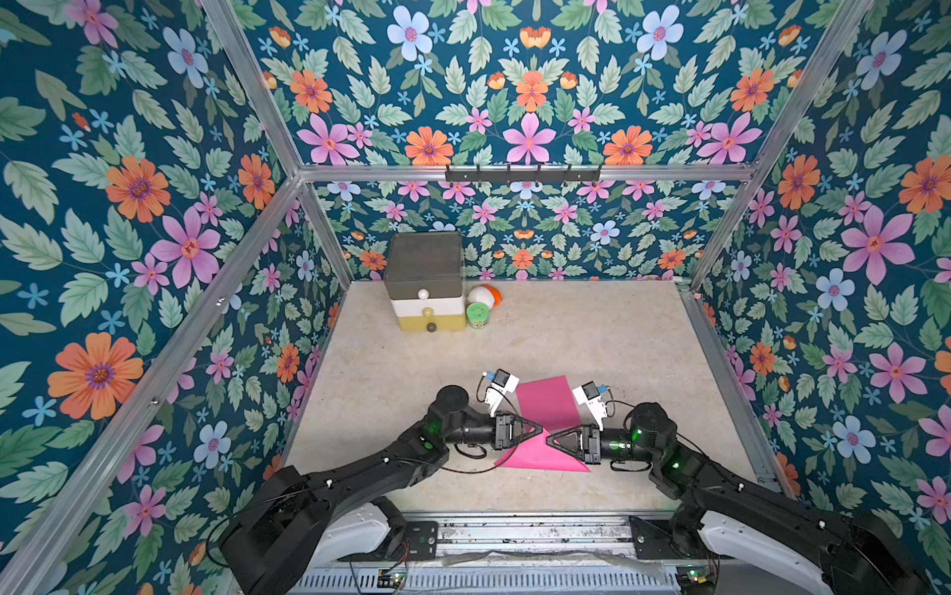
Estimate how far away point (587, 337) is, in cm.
108.7
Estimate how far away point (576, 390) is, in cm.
71.2
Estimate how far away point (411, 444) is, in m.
0.63
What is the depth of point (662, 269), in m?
1.24
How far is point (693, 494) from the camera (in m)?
0.58
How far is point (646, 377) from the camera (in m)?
1.00
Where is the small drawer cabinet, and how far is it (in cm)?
(423, 279), 94.9 cm
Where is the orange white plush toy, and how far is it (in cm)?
(488, 294), 111.8 cm
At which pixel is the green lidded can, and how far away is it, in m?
(479, 313), 1.076 m
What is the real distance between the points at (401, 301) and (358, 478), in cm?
56.3
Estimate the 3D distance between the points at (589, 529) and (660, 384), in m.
0.42
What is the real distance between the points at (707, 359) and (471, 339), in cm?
68.5
